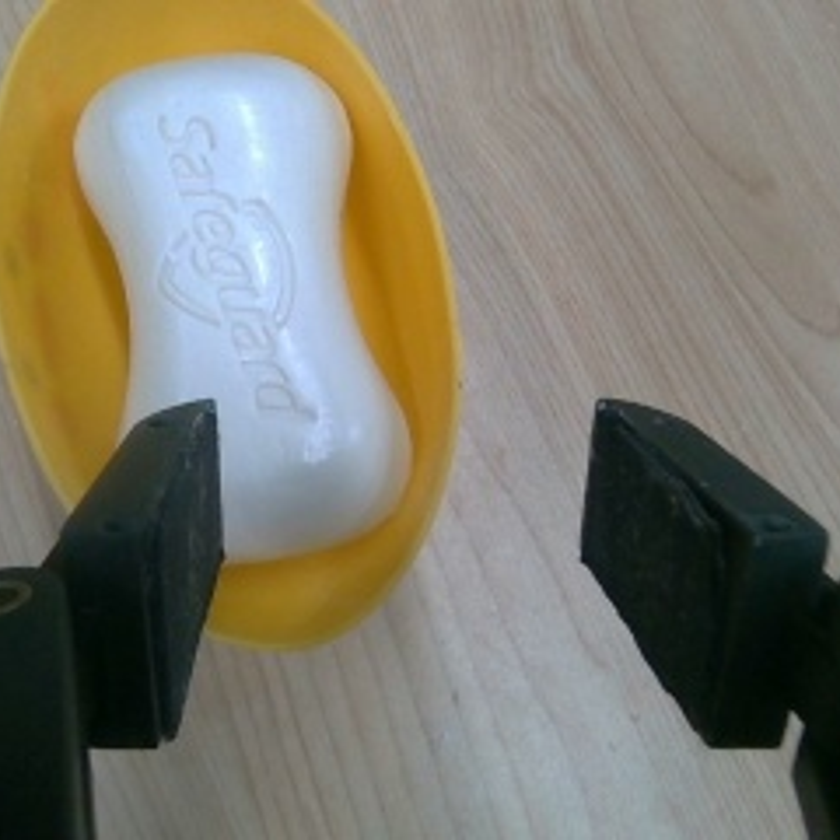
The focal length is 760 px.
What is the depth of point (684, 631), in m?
0.080
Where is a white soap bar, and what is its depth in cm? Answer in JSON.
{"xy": [215, 134], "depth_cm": 13.0}
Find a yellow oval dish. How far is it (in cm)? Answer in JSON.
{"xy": [299, 600], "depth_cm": 13.0}
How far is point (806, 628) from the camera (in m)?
0.071
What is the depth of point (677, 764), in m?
0.170
